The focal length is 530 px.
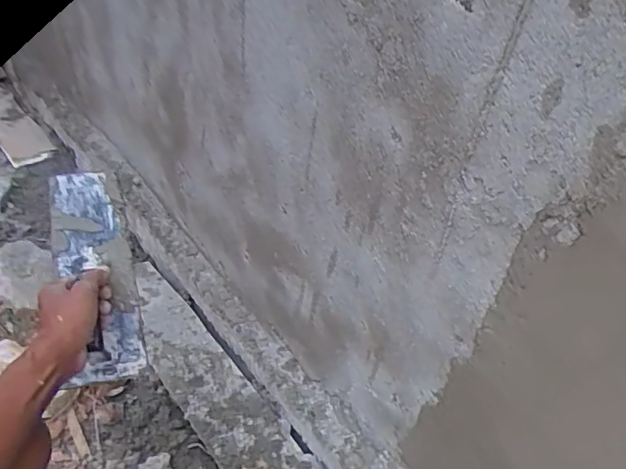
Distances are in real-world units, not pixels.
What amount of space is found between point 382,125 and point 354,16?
0.354 feet

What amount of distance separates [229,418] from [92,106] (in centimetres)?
83.9

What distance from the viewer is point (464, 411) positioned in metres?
0.590

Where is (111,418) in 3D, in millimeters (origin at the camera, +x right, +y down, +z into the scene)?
(-395, 362, 1036)

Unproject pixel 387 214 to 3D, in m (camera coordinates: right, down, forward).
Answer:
(0.081, -0.022, 0.574)

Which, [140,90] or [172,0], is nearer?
[172,0]

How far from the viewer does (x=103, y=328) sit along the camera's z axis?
0.680m

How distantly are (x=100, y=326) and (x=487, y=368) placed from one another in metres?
0.472

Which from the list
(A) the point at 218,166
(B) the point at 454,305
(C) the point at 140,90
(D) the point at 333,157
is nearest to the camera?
(B) the point at 454,305

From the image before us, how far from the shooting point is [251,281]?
940 mm

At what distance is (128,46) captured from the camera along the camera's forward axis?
96.9 centimetres

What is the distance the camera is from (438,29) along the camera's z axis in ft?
1.445

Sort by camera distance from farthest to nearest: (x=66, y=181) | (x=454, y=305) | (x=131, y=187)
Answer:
(x=131, y=187) → (x=66, y=181) → (x=454, y=305)

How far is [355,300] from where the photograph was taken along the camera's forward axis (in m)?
0.691

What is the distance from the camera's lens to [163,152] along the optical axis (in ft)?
3.504

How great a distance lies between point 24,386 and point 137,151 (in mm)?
747

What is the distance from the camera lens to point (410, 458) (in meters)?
0.728

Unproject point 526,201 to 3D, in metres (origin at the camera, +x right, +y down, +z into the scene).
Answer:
(0.173, -0.027, 0.428)

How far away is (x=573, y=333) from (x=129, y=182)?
106.6 centimetres

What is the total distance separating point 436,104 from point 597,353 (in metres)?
0.244

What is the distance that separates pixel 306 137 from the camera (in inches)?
25.02

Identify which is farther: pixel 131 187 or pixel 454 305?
pixel 131 187

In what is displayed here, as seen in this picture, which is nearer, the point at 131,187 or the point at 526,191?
the point at 526,191
